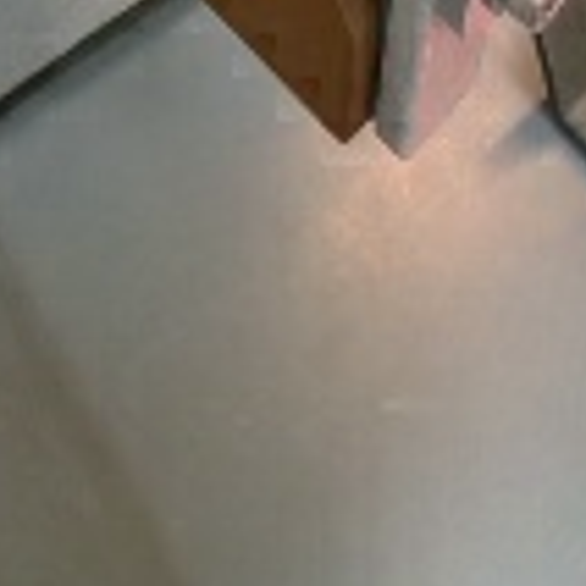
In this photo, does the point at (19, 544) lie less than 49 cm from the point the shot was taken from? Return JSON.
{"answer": true}
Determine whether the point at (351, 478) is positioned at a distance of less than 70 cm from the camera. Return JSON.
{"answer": true}
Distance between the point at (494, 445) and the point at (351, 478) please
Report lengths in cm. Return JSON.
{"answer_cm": 5.1}
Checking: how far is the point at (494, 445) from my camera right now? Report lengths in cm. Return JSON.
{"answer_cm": 30.5}
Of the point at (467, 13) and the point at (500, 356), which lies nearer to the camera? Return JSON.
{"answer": "point at (467, 13)"}
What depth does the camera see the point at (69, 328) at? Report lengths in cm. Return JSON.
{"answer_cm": 31.9}
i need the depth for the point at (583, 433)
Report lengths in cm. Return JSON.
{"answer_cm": 30.7}
